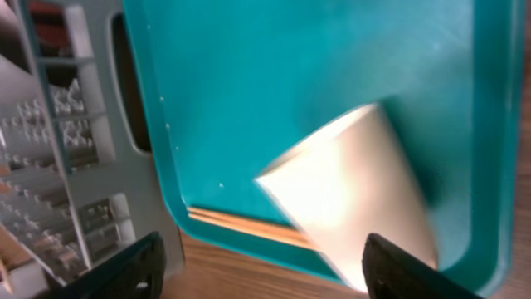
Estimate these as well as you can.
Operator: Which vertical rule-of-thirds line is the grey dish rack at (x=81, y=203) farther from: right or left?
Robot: Right.
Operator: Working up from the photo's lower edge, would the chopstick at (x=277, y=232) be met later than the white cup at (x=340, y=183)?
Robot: No.
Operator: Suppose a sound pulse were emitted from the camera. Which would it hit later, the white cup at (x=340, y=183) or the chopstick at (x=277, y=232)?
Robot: The chopstick.
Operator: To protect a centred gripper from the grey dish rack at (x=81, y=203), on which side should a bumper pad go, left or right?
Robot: Left.
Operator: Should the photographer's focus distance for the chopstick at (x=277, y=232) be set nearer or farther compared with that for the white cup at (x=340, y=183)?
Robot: Farther.
